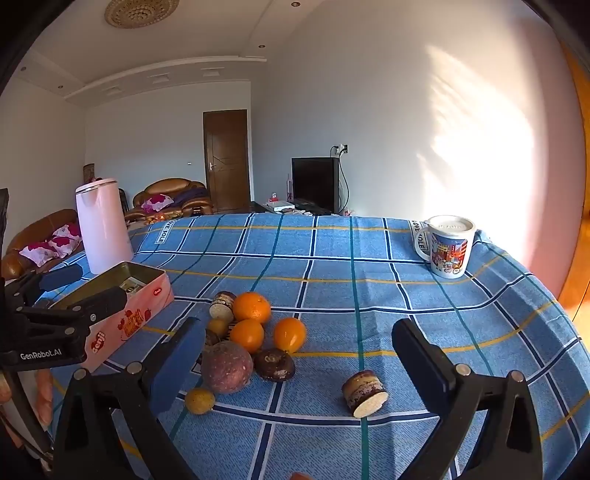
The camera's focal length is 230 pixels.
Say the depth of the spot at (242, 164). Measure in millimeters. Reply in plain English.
Seen from the camera, the spot at (242, 164) lies at a depth of 4194 millimeters.

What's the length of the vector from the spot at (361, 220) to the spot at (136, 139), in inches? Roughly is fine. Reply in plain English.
The estimated distance from the spot at (136, 139) to the spot at (361, 220) is 177 inches.

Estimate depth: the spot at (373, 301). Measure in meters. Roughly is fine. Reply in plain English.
Relative to the camera, the spot at (373, 301) sits at a depth of 0.30 meters.

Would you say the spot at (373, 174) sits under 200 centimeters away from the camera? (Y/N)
Y

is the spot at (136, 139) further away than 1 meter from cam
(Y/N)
Y

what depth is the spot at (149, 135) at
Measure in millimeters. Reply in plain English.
Seen from the camera, the spot at (149, 135) lies at a depth of 3095 millimeters.

